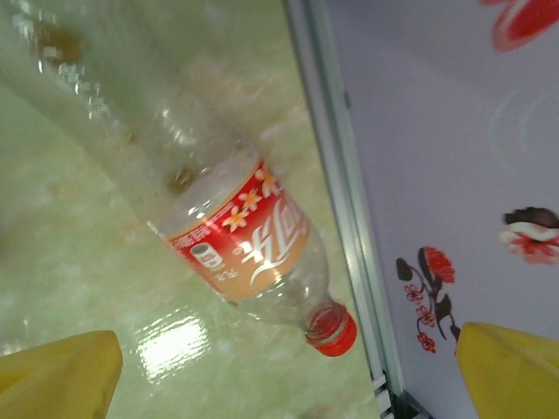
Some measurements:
Could you tell me the side and height adjustment to line the gripper up with the orange-and-red labelled bottle seen at (236, 227), in inches? Tell me briefly.
Correction is 0.8 inches left and 0.2 inches up.
Give the horizontal offset in the image from the fingertips to the metal rail seen at (341, 192). I need it in inches. Tell me briefly.
About 1.8 inches right, I think.
Suppose you drive the end effector forward by 20 inches. Would you still come up short of the metal rail seen at (341, 192)? Yes or no?
no
how much further forward from fingertips to the orange-and-red labelled bottle seen at (236, 227)
I need it in inches. Tell me briefly.
Approx. 2.3 inches.
